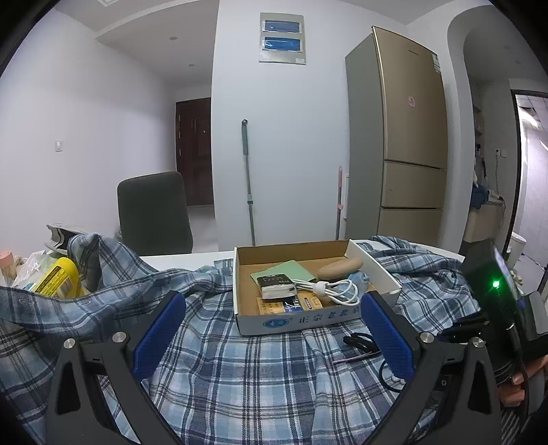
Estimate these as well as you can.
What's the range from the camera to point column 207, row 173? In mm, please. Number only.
3782
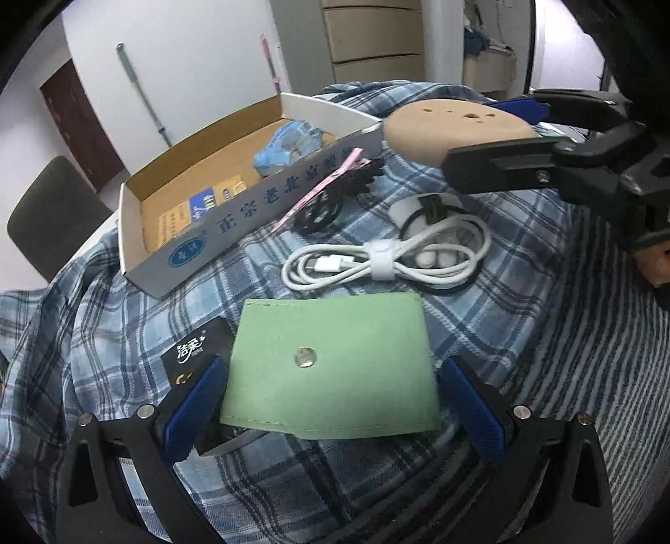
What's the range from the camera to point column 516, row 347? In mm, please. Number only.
110
